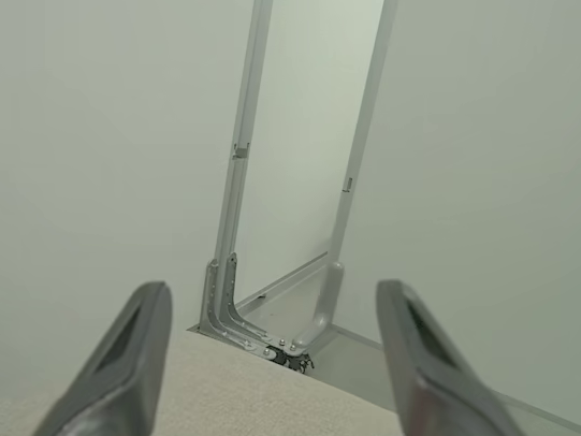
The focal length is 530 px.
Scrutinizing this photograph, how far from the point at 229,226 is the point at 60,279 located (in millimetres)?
460

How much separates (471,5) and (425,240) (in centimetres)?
47.2

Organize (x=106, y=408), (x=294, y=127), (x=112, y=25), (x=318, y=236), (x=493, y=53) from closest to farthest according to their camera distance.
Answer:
(x=106, y=408), (x=112, y=25), (x=493, y=53), (x=294, y=127), (x=318, y=236)

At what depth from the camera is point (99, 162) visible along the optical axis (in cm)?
85.2

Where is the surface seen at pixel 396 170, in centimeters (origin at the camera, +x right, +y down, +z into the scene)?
(23.3, -10.2, 115.7)

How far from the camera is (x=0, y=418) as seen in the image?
16.11 inches

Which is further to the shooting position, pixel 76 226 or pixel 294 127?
pixel 294 127

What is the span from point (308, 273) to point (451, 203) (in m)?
0.613

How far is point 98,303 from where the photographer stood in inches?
36.31

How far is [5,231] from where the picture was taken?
2.379 ft

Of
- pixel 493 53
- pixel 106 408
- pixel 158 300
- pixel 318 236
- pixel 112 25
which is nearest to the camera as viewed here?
pixel 106 408

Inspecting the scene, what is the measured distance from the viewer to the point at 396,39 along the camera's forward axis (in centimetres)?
112.7

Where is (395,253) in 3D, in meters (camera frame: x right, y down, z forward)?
(0.235, 0.081, 1.166)

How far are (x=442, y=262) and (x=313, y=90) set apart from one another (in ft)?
1.886

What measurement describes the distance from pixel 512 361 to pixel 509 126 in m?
0.470

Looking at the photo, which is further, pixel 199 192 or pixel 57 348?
pixel 199 192

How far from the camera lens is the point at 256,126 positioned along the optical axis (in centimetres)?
122.7

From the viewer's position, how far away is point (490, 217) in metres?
1.078

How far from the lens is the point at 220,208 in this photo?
120.8 centimetres

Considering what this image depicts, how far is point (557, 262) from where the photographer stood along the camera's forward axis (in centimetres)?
102.4

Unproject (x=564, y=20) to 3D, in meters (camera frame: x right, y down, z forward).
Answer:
(0.500, -0.359, 0.981)

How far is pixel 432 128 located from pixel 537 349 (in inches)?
19.64
